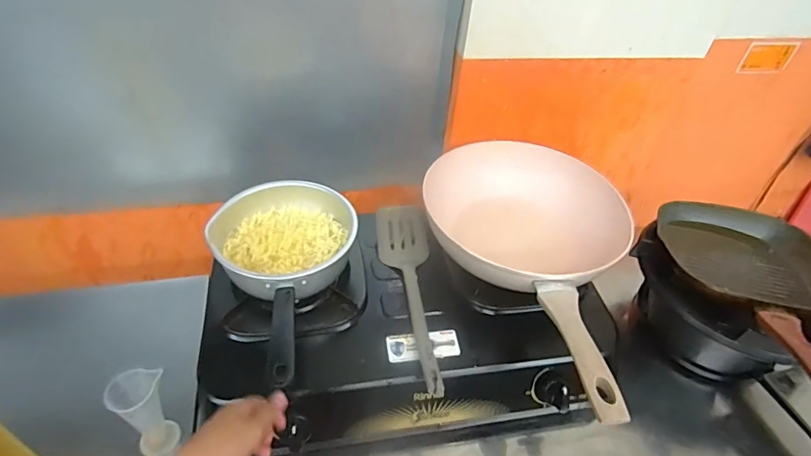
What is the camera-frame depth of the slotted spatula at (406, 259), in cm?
68.7
